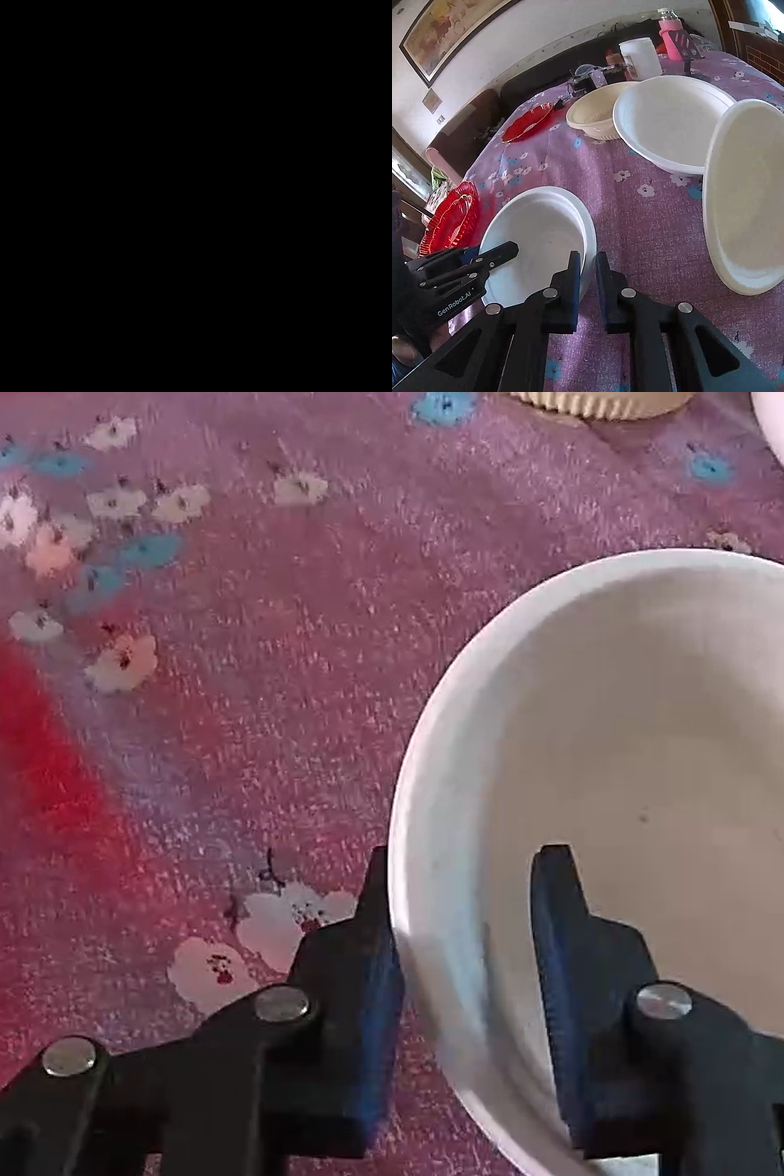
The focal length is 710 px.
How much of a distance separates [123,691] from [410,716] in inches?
3.04

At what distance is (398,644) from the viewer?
0.185 m

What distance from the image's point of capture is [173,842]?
0.517ft

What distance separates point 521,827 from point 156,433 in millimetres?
207

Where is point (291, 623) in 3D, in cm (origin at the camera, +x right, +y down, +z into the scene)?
(-2.8, -4.3, 18.8)

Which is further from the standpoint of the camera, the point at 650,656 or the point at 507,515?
the point at 507,515

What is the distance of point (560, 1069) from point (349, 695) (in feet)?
0.388

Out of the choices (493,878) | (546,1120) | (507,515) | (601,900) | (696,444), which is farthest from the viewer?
(696,444)

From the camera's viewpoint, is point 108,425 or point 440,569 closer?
point 440,569

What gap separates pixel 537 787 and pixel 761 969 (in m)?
0.067

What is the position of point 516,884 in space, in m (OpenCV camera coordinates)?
(0.023, 0.019, 0.128)

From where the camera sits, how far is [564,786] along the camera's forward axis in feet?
0.449

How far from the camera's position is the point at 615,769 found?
0.465 ft

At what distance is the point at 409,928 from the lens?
0.098m

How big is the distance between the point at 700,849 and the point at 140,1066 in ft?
0.392

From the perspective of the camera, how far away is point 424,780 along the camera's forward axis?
10.7 centimetres

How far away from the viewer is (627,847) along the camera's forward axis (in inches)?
5.63

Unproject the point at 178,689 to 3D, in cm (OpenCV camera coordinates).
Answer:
(-5.6, -2.3, 17.8)

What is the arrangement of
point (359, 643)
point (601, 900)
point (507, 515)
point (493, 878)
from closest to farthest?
point (493, 878) < point (601, 900) < point (359, 643) < point (507, 515)

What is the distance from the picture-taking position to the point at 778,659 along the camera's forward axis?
133 millimetres

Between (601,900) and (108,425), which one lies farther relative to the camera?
(108,425)

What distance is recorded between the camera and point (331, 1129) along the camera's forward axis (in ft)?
0.233

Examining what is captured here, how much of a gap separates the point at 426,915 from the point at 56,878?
9.9cm
